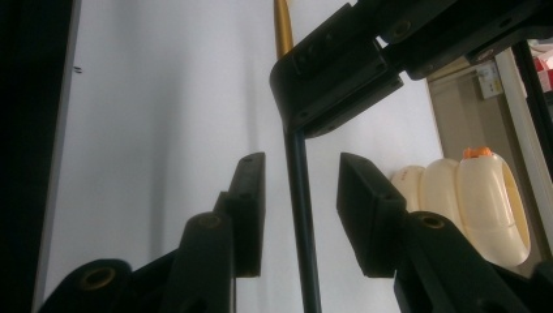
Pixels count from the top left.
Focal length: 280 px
Operator: What distance is the dark shaft at pixel (300,215) from the camera at?
Robot: 102 mm
Operator: how far past the point at (194,84) is the point at (496,175), depth-wise
Robot: 74 mm
Operator: Between the point at (391,125) and the point at (29,56), which is nearer the lens?
Robot: the point at (29,56)
Operator: In terms of depth, which comes first from the camera: the point at (391,106) or the point at (20,254)?
Robot: the point at (20,254)
Operator: How far is the point at (531,188) from where the picture was taken?
Robot: 1106 mm
